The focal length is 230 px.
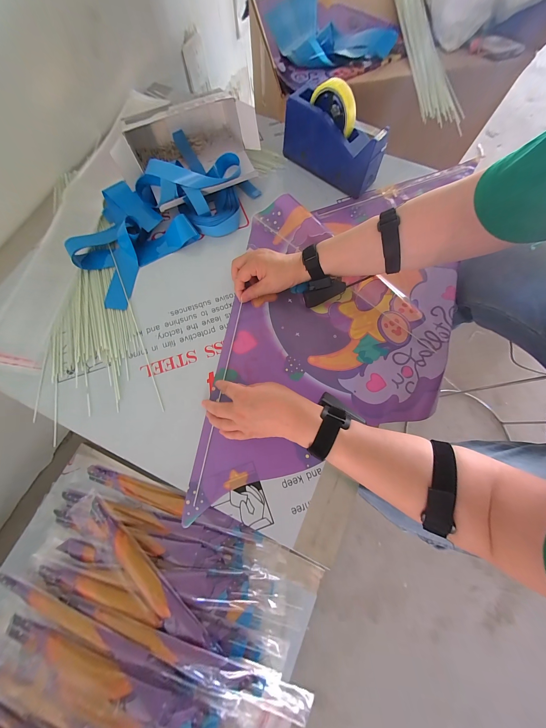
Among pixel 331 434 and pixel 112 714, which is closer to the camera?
pixel 331 434

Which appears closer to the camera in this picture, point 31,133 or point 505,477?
point 505,477

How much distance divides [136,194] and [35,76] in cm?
27.8

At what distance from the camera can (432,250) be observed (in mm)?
315

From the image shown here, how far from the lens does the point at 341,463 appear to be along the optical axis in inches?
10.78

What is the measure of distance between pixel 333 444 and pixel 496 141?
175.0 centimetres

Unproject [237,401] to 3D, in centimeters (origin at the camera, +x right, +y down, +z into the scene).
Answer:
(-4.9, 5.1, 31.8)

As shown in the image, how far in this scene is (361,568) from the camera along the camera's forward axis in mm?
705

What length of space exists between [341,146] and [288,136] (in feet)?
0.386

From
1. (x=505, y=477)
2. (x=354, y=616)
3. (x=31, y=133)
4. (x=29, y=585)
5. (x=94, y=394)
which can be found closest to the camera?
(x=505, y=477)

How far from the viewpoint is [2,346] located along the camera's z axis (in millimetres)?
403

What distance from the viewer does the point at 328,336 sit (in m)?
0.411

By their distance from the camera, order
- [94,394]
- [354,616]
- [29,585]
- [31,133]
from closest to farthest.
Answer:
[94,394], [31,133], [29,585], [354,616]

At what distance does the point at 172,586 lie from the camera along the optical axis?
0.573 metres

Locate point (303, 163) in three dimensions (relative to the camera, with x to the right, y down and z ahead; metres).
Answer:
(0.066, -0.426, 0.498)

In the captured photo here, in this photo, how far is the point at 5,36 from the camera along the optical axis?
0.382m

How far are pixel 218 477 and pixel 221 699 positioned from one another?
0.596 metres

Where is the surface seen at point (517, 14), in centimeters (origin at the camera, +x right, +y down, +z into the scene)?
(54.4, -77.8, 52.1)

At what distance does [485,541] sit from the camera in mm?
215

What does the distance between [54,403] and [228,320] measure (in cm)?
31.4

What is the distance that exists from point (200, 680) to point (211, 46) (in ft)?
5.597

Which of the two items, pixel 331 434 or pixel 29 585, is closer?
pixel 331 434

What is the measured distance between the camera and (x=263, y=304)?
42.5 centimetres
